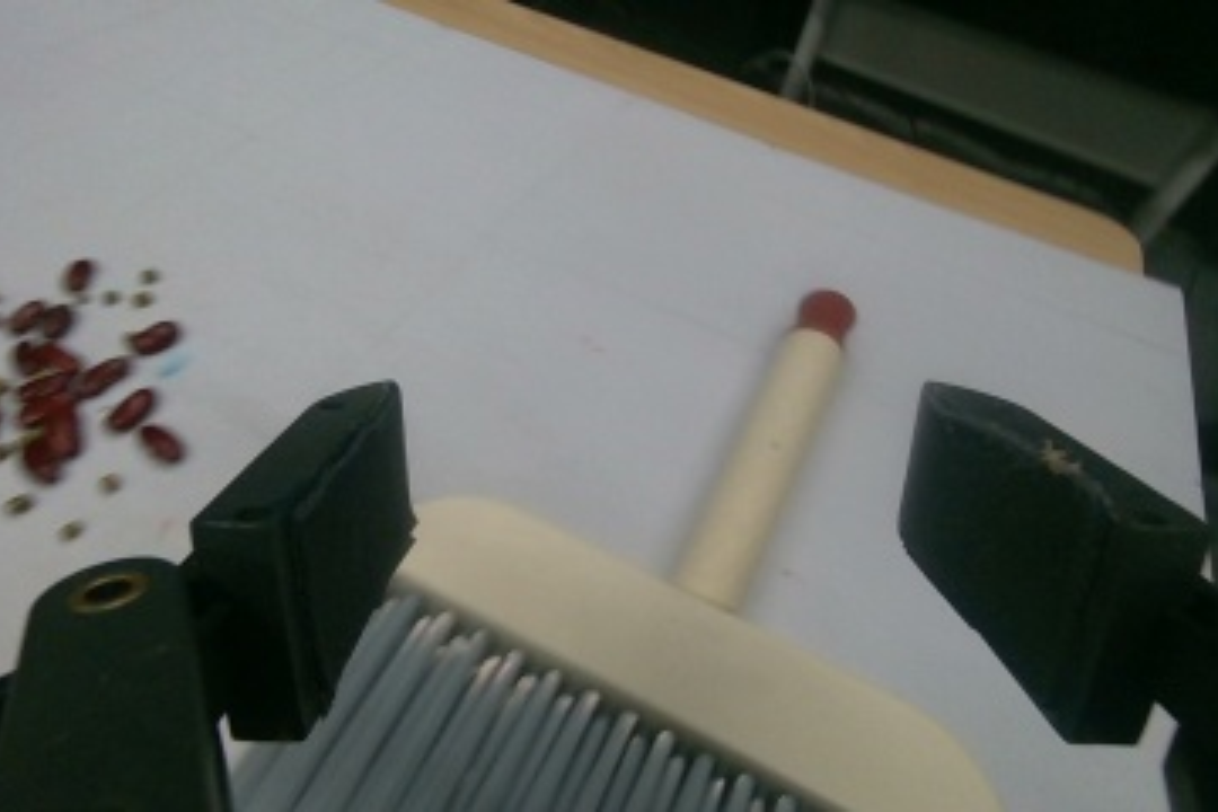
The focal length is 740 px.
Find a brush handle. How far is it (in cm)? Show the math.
Position in the image: (735, 522)
Edge pixels: (739, 433), (801, 461)
Size in pixels = √((801 - 739)² + (461 - 433)²) = 68 px
True size ≈ 2.2 cm
Depth = focal length · true size / size in pixels = 740 · 2.2 / 68 = 23.9 cm
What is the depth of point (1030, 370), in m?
0.294
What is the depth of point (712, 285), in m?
0.300
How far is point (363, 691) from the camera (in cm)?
16.6
